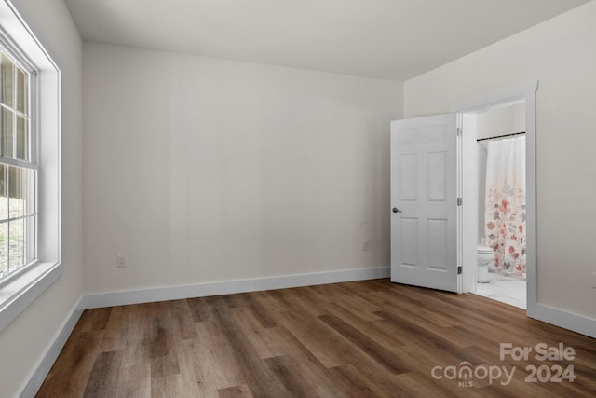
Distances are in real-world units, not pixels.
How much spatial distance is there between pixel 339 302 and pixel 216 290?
1350 mm

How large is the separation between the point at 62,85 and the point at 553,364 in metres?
3.90

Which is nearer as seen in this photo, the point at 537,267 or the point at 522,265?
the point at 537,267

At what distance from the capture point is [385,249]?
4.99 m

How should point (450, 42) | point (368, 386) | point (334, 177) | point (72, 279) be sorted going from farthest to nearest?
1. point (334, 177)
2. point (450, 42)
3. point (72, 279)
4. point (368, 386)

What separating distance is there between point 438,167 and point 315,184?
145cm

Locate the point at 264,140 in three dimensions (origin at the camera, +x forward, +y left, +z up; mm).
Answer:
(4332, 395, 682)

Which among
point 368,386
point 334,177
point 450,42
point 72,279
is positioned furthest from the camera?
point 334,177

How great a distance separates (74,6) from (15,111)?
4.14ft

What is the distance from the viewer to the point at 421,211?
4.43 metres

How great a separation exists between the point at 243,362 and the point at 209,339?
0.50 m

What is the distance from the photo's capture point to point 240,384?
2.20m

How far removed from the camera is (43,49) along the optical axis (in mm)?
2246

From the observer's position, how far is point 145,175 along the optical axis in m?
3.85

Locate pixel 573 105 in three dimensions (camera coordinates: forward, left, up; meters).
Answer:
(3.06, -2.26, 0.77)

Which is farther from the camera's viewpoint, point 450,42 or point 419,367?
point 450,42

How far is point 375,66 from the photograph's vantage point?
4.47 m

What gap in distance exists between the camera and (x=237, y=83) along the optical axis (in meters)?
4.21

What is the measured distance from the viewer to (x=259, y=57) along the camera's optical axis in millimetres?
4121

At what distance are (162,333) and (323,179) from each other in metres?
2.53

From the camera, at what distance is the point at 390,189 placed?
4.85 meters

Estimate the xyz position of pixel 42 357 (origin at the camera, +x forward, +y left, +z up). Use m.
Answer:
(2.22, 1.52, -0.94)
